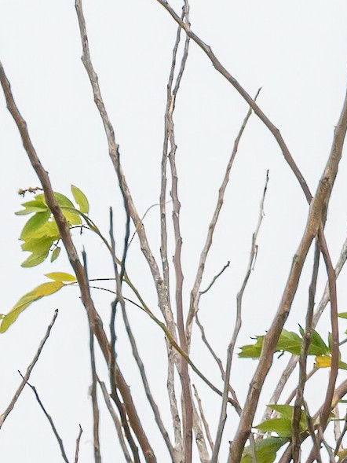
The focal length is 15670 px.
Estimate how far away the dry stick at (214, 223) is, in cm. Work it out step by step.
Edge pixels: (243, 120), (188, 344)
Actual span ~ 16.0 cm
Span in pixels = sqrt((243 - 188)**2 + (344 - 120)**2) = 231 px
Depth = focal length * actual span / span in pixels = 15670 * 16.0 / 231 = 1085.4 cm
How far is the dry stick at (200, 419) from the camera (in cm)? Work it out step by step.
Edge pixels: (194, 385), (201, 462)
Actual span ~ 4.8 cm
Span in pixels = sqrt((201 - 194)**2 + (462 - 385)**2) = 77 px
Depth = focal length * actual span / span in pixels = 15670 * 4.8 / 77 = 976.8 cm
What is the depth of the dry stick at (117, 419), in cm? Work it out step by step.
Edge pixels: (104, 382), (133, 462)
Actual span ~ 3.6 cm
Span in pixels = sqrt((133 - 104)**2 + (462 - 382)**2) = 85 px
Depth = focal length * actual span / span in pixels = 15670 * 3.6 / 85 = 663.7 cm
